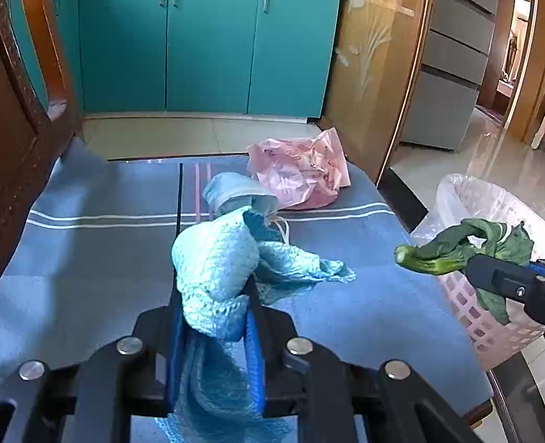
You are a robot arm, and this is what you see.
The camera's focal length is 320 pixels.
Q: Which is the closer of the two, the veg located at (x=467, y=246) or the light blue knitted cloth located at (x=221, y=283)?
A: The light blue knitted cloth
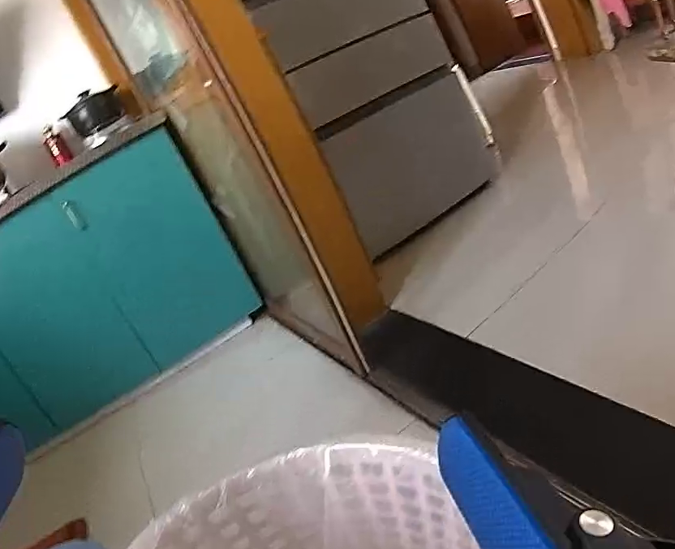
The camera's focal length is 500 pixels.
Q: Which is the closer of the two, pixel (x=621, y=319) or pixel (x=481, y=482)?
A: Pixel (x=481, y=482)
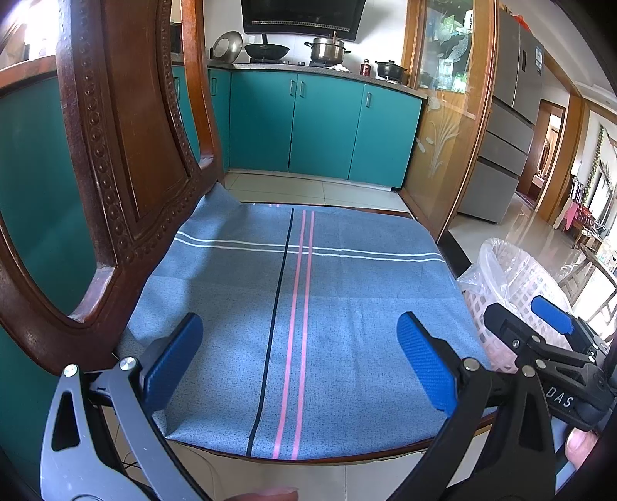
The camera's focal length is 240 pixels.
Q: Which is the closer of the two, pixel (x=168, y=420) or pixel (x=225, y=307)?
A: Pixel (x=168, y=420)
